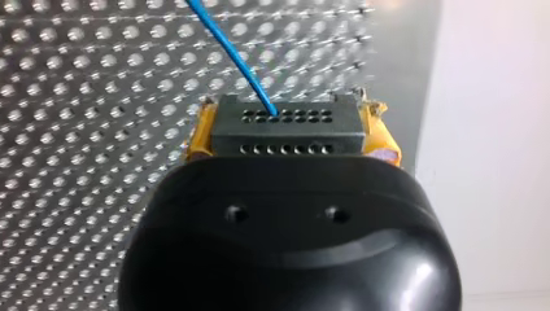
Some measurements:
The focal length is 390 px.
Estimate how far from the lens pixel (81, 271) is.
Approx. 37.5 centimeters
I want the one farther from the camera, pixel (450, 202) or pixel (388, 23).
Pixel (450, 202)
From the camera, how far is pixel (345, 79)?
Approx. 31.4 centimeters
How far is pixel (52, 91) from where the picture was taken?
Approx. 30.4 centimeters
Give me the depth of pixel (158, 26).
Approx. 29.0 centimeters
